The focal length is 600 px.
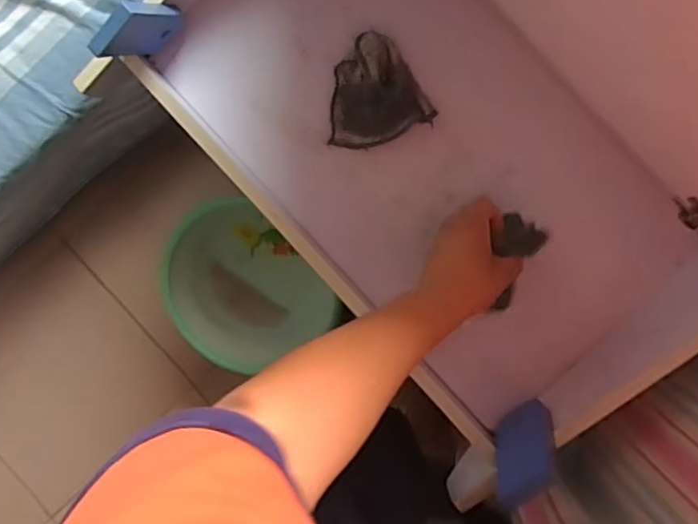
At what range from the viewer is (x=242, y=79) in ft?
2.155

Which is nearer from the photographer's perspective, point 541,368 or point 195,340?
point 541,368

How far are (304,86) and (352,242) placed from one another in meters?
0.185

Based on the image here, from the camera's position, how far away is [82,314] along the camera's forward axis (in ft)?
4.410

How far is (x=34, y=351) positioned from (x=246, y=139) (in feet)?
3.084

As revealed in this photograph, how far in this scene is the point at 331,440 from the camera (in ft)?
1.331

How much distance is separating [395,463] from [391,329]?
0.261 m

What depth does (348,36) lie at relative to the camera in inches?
25.19

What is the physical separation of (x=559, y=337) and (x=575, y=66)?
0.982 ft

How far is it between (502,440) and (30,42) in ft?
2.452

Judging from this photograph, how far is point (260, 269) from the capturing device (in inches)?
40.62

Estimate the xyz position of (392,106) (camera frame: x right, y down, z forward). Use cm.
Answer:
(4.6, -16.7, 62.3)

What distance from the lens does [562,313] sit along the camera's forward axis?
704 mm

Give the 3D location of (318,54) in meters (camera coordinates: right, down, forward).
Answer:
(-0.035, -0.235, 0.648)

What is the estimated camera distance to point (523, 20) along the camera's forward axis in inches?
23.21

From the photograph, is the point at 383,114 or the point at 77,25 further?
the point at 77,25

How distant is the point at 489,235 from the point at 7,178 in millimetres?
668

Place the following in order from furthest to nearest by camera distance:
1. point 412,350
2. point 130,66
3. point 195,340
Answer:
point 195,340
point 130,66
point 412,350

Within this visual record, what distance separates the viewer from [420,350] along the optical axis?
1.587 ft

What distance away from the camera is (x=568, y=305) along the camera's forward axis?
0.702m

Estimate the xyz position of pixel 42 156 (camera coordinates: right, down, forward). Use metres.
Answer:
(-0.438, -0.151, 0.827)

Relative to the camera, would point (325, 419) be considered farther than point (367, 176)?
No

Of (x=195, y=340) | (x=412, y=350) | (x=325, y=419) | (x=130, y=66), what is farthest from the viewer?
(x=195, y=340)
